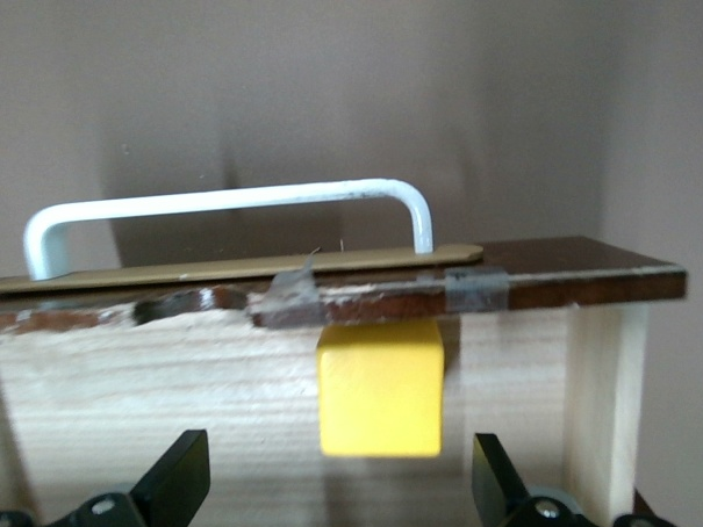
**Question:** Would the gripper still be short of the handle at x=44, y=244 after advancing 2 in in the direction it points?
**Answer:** no

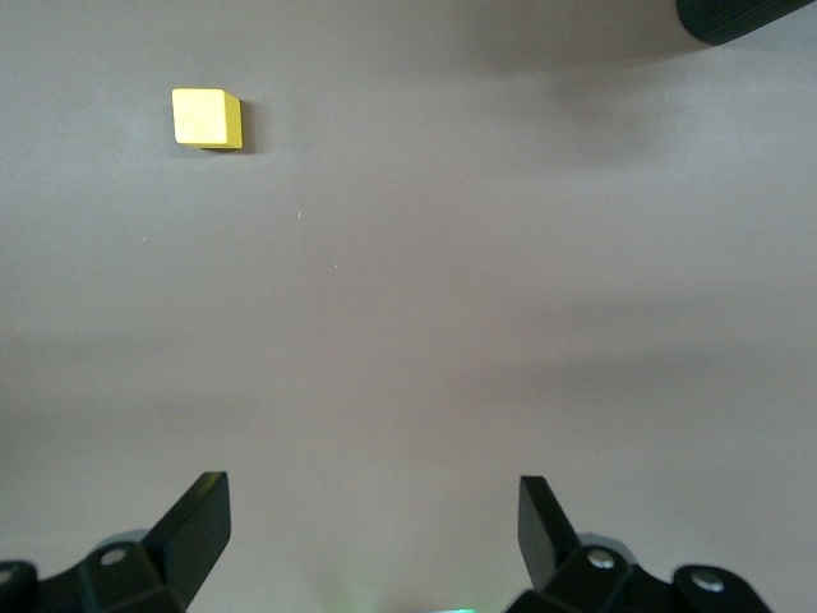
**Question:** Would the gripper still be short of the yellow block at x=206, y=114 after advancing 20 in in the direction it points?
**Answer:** no

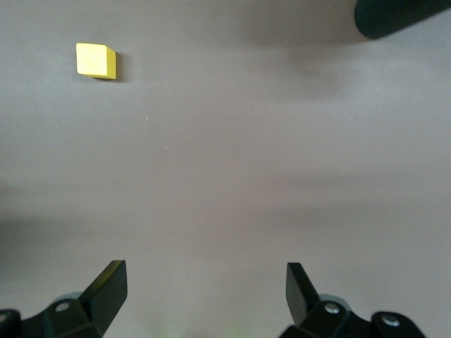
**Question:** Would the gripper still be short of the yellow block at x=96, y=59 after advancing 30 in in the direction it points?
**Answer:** no

